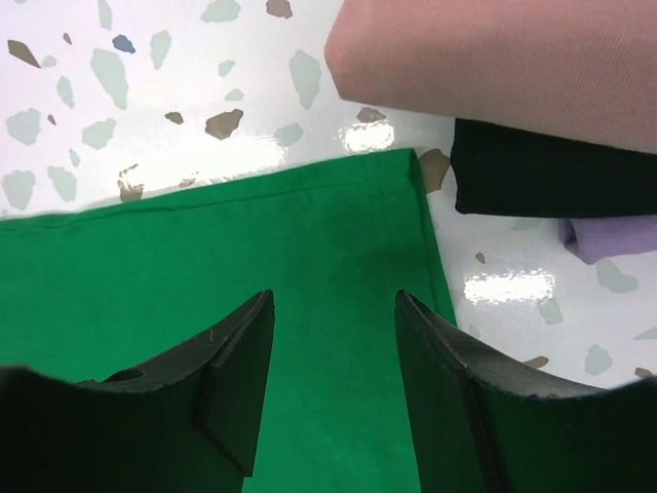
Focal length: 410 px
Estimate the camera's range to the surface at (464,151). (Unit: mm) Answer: 141mm
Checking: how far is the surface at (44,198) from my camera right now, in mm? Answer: 206mm
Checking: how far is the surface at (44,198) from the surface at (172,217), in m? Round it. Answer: 0.07m
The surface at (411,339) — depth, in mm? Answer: 117mm
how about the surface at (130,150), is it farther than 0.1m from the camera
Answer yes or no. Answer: yes
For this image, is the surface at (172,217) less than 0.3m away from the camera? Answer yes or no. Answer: yes
